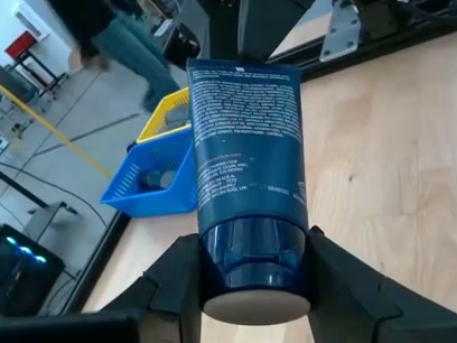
Could a parallel gripper set to 5.3 centimeters close around the dark blue tube? Write 1 for yes and 0 for no.

1

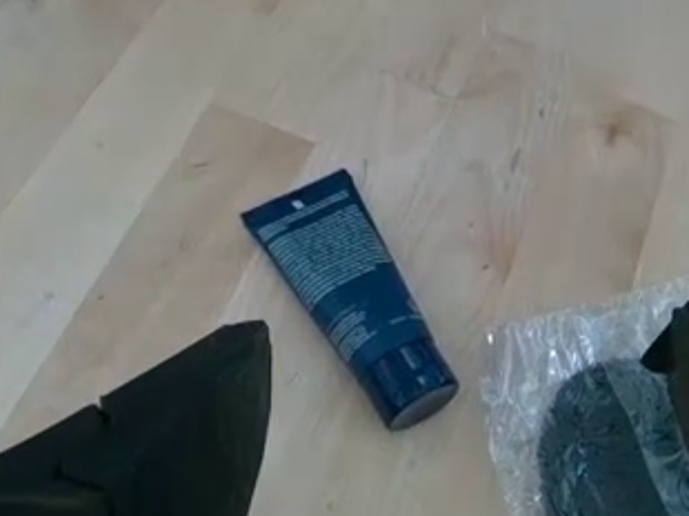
Could a parallel gripper set to 5 centimeters close around the unsorted tube? Write 1 for yes and 0 for no.

1

